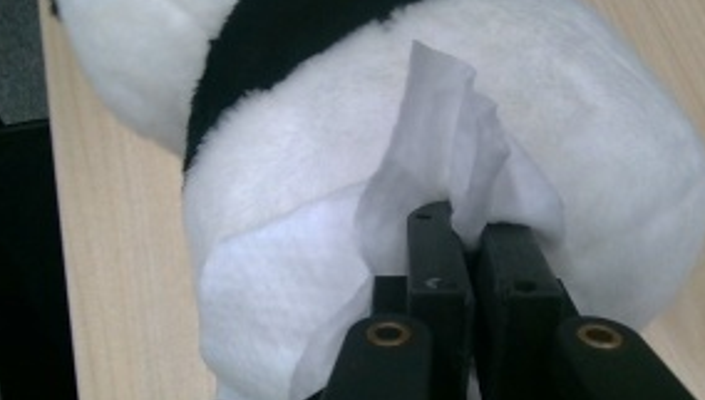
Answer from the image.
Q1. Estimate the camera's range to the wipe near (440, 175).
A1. around 10.3cm

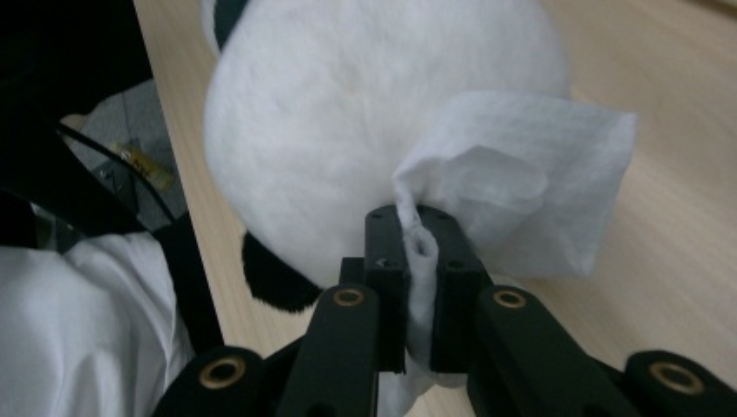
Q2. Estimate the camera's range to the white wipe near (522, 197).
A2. around 9.6cm

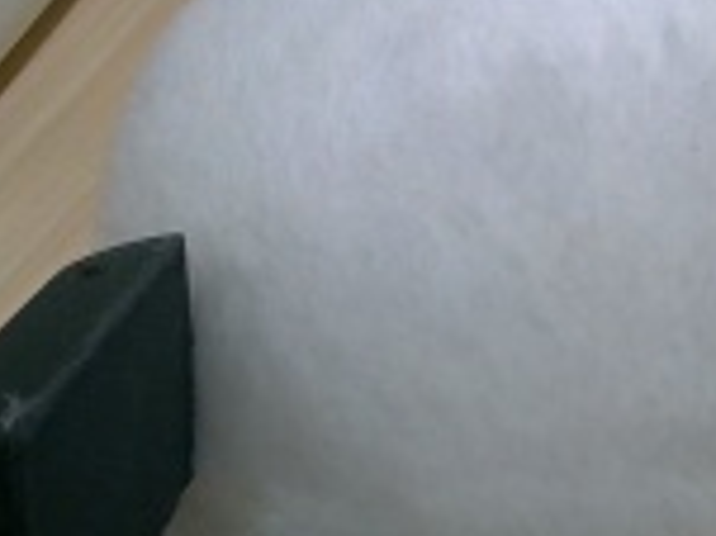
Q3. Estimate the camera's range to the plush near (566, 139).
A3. around 9.0cm

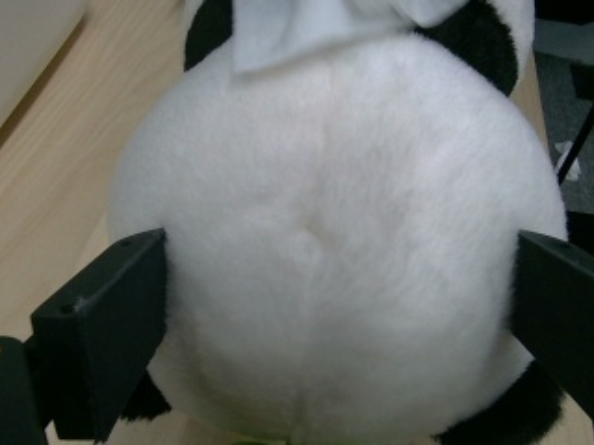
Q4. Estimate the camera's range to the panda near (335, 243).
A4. around 7.9cm

